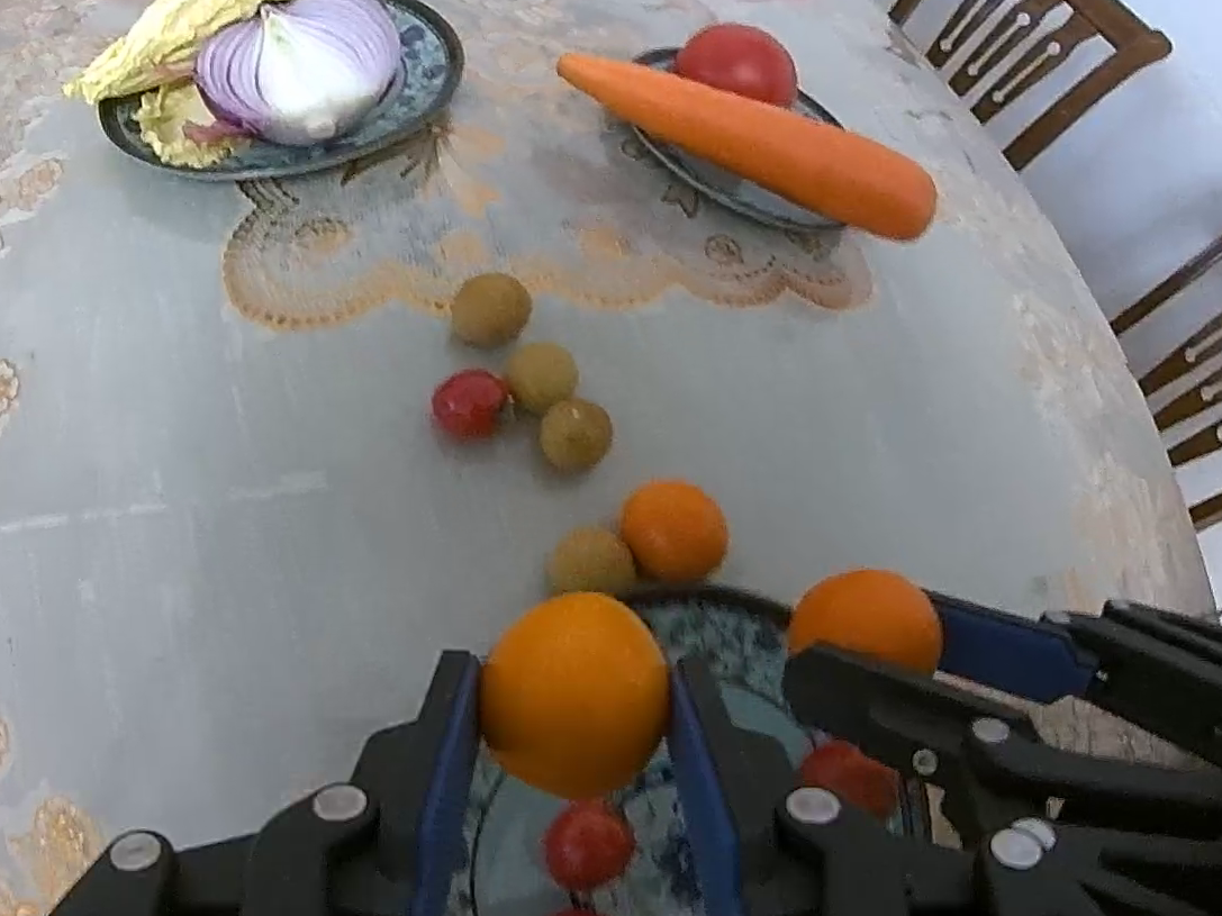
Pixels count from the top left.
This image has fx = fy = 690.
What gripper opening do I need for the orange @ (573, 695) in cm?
3.2 cm

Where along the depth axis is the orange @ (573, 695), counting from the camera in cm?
10.6 cm

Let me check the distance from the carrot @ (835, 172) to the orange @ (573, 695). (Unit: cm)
26.3 cm

